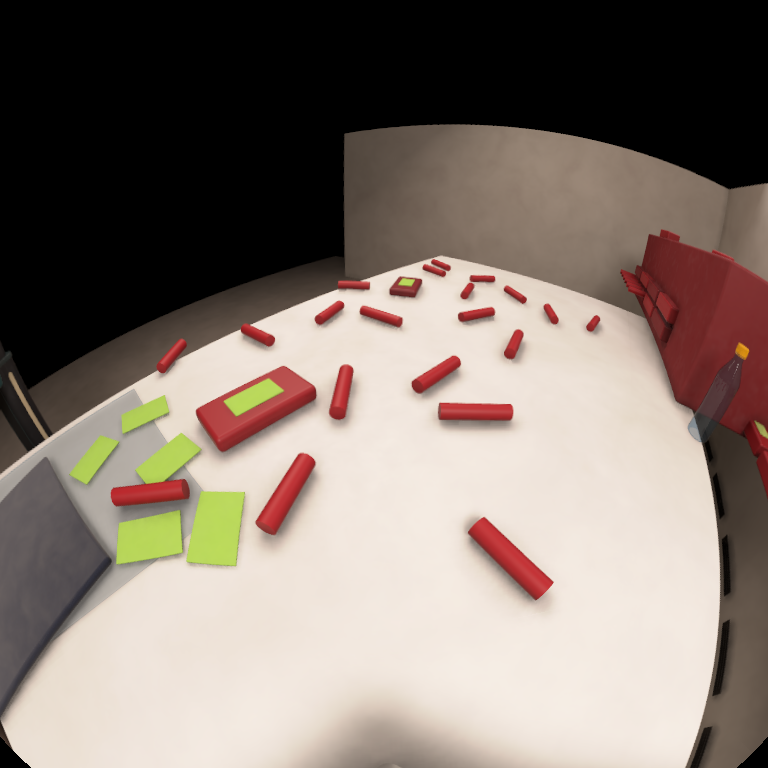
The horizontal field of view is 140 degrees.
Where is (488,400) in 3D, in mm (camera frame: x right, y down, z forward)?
(214, 34, 621)

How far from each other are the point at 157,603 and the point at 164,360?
1.977 ft

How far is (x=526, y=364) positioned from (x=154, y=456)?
848 mm

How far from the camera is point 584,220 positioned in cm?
199.0

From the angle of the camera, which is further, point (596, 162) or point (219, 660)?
point (596, 162)

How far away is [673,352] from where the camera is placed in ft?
2.349

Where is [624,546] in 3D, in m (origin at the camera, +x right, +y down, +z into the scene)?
(0.362, 0.245, 0.331)

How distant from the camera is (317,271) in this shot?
161.66 inches

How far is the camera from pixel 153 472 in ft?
1.383

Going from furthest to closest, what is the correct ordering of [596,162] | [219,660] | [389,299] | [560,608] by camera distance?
[596,162]
[389,299]
[560,608]
[219,660]

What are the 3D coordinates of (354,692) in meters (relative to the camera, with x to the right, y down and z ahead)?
(-0.030, 0.318, 0.212)

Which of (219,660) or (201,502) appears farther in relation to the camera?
(201,502)

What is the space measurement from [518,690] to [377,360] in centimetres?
68.0

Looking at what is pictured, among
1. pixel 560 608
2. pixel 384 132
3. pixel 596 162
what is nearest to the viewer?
pixel 560 608

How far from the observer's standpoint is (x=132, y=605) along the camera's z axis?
24.1cm

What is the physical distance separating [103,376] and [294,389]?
2629 millimetres

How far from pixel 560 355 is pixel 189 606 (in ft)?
3.201

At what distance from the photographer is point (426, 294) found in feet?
3.726

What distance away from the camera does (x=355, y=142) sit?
110.61 inches

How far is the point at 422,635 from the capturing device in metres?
0.269

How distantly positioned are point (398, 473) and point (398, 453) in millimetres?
42

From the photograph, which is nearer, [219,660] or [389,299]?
[219,660]

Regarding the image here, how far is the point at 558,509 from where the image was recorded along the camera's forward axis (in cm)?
40.2
